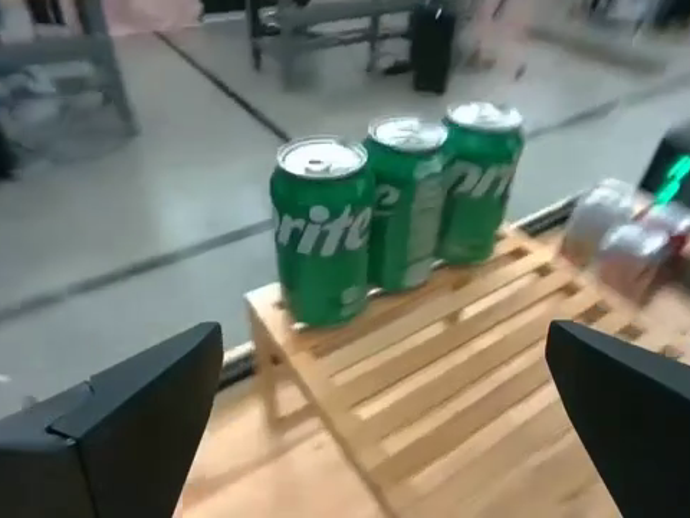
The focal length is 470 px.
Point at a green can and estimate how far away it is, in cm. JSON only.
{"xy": [482, 150], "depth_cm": 32.9}
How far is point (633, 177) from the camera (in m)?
2.677
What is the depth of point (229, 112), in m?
3.138
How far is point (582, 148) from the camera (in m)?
2.928
